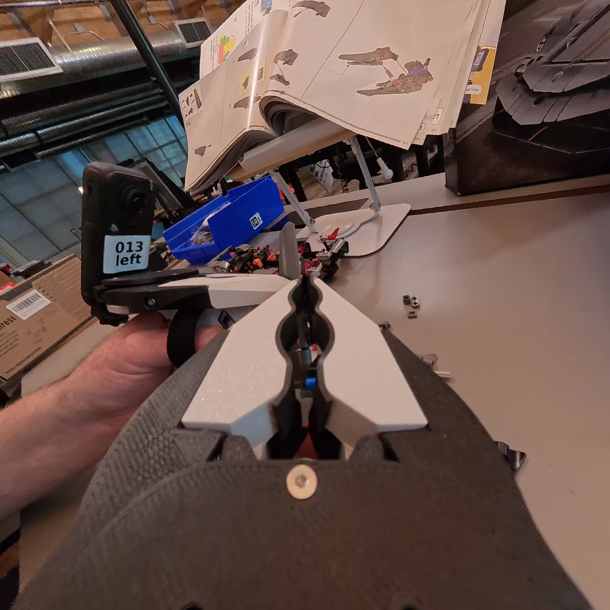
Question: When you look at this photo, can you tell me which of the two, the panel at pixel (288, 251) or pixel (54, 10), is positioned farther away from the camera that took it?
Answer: pixel (54, 10)

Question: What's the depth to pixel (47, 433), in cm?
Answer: 19.7 cm

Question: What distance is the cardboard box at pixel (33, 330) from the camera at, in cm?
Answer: 57.6 cm

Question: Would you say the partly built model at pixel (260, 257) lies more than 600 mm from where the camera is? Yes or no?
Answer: no

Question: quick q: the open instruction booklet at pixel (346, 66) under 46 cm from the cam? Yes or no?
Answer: yes

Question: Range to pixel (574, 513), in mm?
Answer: 121 mm

